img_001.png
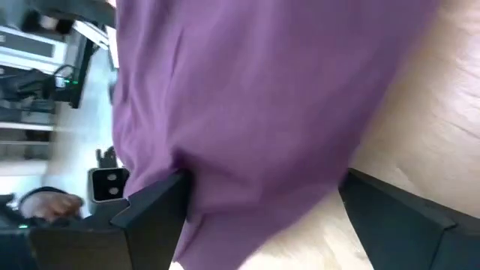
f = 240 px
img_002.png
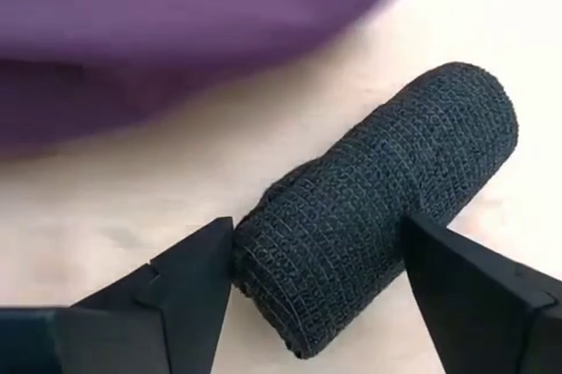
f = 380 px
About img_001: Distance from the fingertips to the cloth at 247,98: 3.6 cm.
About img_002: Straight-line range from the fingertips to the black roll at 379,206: 1.9 cm.
